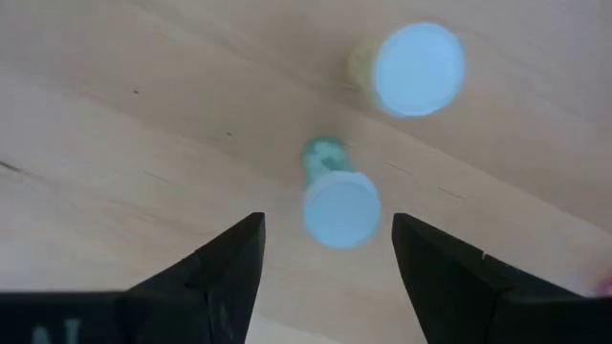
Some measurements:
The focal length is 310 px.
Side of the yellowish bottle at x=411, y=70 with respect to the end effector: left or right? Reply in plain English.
Pretty sure it's right.
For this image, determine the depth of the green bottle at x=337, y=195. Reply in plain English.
The camera is 9.8cm from the green bottle at x=337, y=195.
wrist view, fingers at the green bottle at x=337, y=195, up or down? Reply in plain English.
Shift up.
